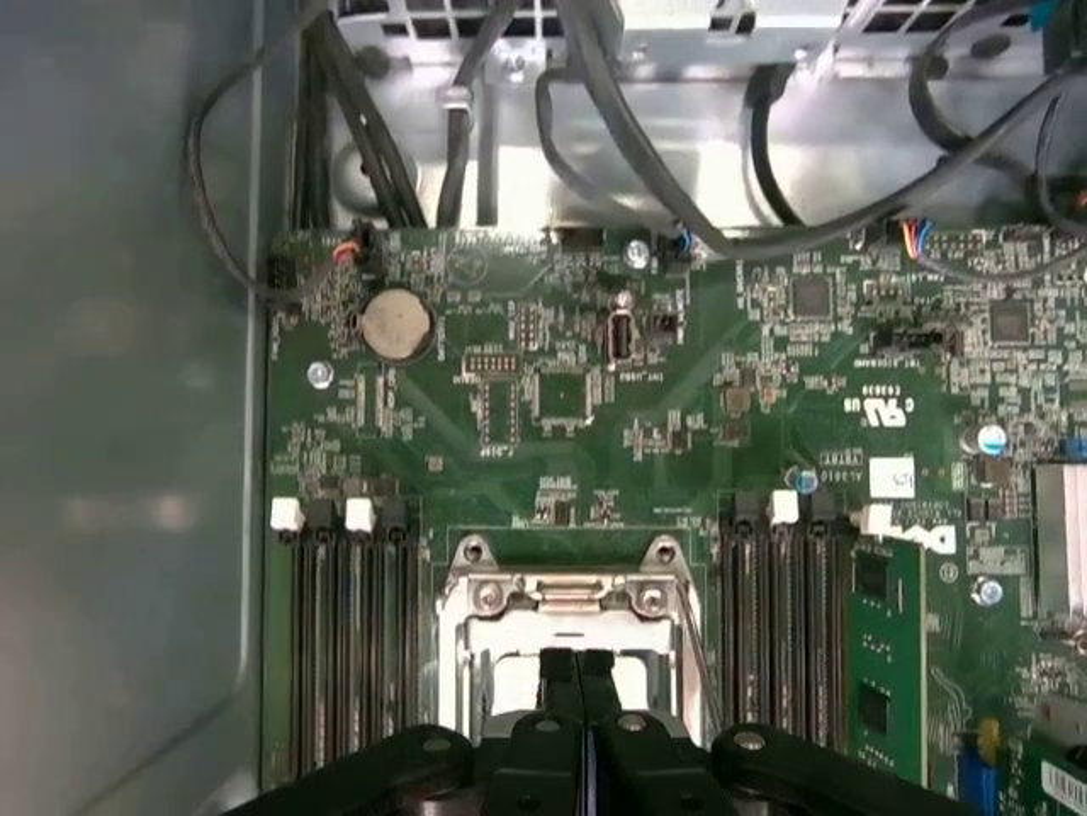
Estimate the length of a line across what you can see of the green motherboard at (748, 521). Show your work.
Actual span: about 21.8 cm
Edge pixels: (270, 521), (1062, 521)
Apparent span = 1062 - 270 = 792 px
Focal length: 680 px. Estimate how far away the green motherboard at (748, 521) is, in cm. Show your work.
Distance = focal length * actual span / apparent span = 680 * 21.8 / 792 = 18.7 cm
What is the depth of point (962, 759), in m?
0.19
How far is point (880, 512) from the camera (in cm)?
17.4
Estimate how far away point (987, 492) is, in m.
0.19
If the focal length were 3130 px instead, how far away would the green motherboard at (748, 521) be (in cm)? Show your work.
Distance = focal length * actual span / apparent span = 3130 * 21.8 / 792 = 86.2 cm
